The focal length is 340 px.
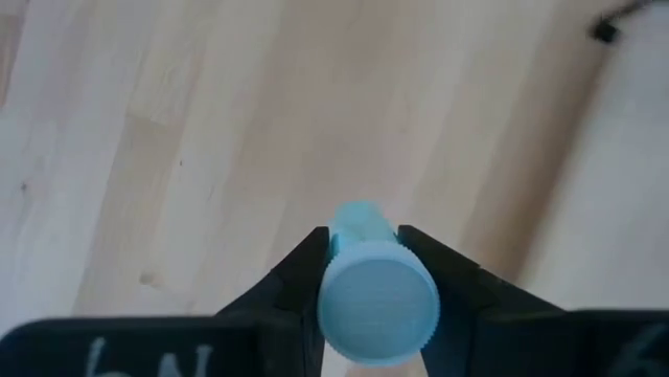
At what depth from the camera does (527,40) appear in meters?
0.249

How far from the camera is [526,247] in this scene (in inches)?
10.28

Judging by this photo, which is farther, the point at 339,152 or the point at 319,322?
the point at 339,152

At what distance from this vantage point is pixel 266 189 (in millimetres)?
267

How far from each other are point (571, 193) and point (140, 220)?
1.042ft

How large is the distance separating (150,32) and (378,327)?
28.4 centimetres

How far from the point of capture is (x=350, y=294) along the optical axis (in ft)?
0.230

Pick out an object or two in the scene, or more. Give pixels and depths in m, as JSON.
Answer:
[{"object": "pale blue bottle", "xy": [377, 298], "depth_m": 0.070}]

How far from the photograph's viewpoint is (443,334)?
0.236ft

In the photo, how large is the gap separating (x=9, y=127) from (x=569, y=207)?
42.4 cm

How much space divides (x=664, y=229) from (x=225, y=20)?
335mm

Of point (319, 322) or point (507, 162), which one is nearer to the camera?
point (319, 322)

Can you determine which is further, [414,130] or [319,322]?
[414,130]

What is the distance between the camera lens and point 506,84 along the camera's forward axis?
0.252 meters

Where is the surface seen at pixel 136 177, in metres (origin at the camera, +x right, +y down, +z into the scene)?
(-0.159, -0.006, 0.271)

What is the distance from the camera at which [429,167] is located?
26.0 centimetres

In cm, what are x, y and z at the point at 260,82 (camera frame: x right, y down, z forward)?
(-5.6, -7.9, 26.0)

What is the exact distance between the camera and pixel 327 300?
7.0 cm
